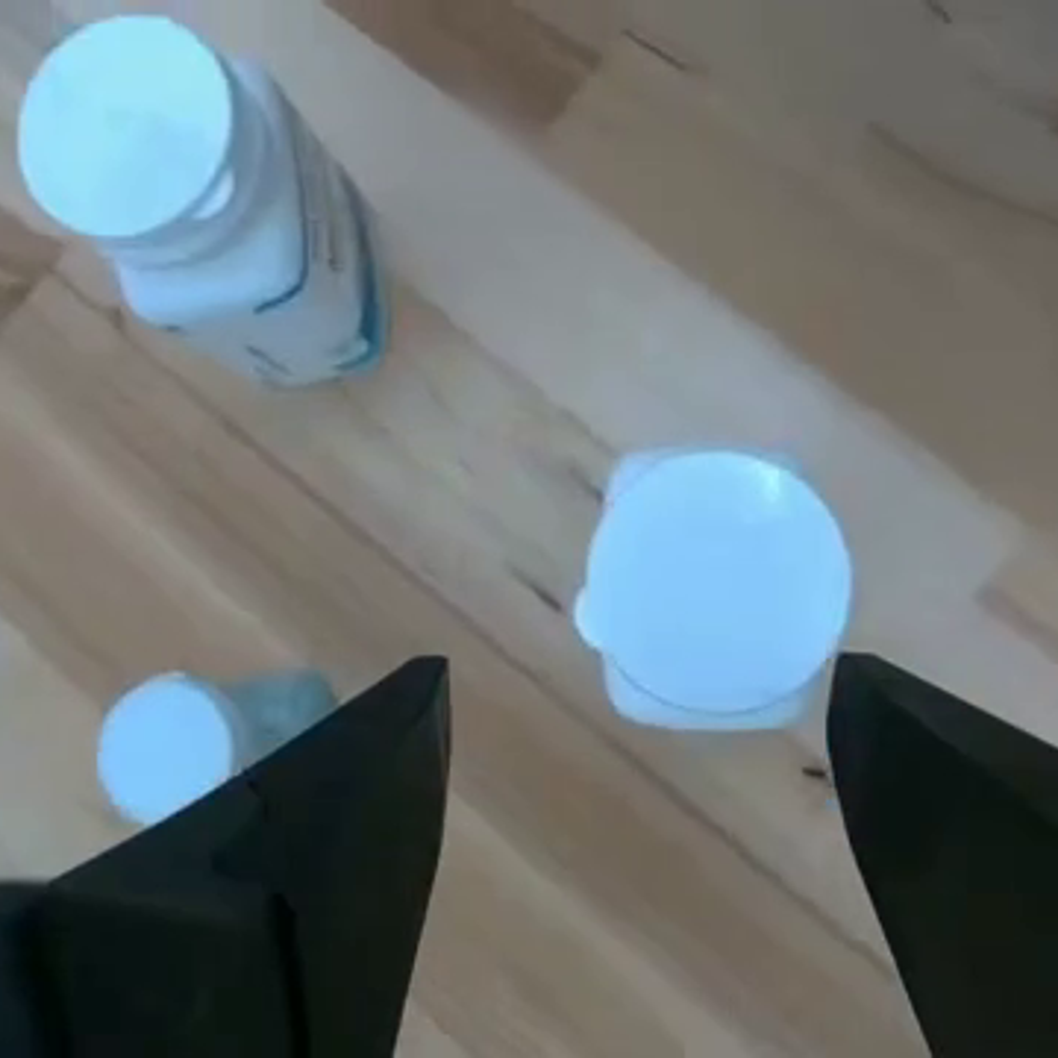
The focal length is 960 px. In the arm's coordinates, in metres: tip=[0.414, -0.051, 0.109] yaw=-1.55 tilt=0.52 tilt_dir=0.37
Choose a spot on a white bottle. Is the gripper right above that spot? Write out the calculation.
White bottle: pixel (715, 577)
Going straight down, the gripper lands at: (672, 690)
Gap right in the image: about 0.006 m
Gap up in the image: about 0.017 m
Image right, in the arm's axes = (cos(yaw), sin(yaw)) = (cos(-1.55), sin(-1.55)) = (0.021, -1.000)
Image up, in the arm's axes = (-sin(yaw), cos(yaw)) = (1.000, 0.021)
Move = gap right * image right + gap up * image up = 0.006 * (0.021, -1.000) + 0.017 * (1.000, 0.021) = (0.017, -0.006) m
Goal = tip + move = (0.414, -0.051) + (0.017, -0.006) = (0.431, -0.057) m
Distance to move = sqrt(0.017^2 + (-0.006)^2) = 0.018 m
Lined up (within 0.02 m)? 0.018 < 0.02, so yes
